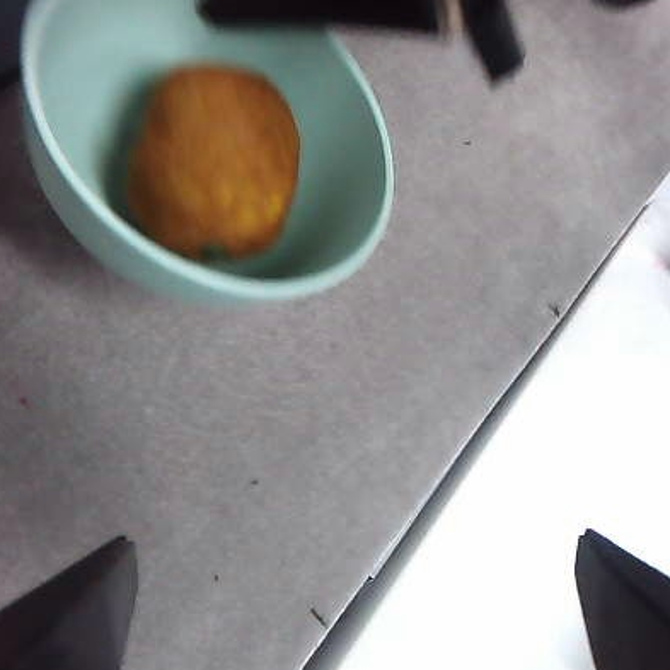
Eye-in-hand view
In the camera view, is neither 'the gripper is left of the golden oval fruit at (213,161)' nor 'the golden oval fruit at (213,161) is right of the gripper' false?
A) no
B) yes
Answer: A
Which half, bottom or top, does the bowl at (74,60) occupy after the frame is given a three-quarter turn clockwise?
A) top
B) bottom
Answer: B
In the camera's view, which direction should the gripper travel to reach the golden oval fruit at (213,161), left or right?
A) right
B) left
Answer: B
